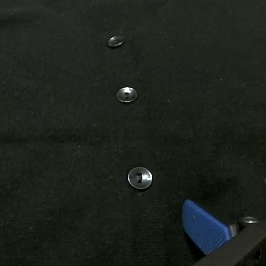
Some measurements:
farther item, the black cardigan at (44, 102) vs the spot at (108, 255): the black cardigan at (44, 102)
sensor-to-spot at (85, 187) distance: 15.0 cm
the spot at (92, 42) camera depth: 21.7 cm
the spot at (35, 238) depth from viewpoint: 13.2 cm
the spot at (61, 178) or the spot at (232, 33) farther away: the spot at (232, 33)
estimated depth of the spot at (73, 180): 15.2 cm
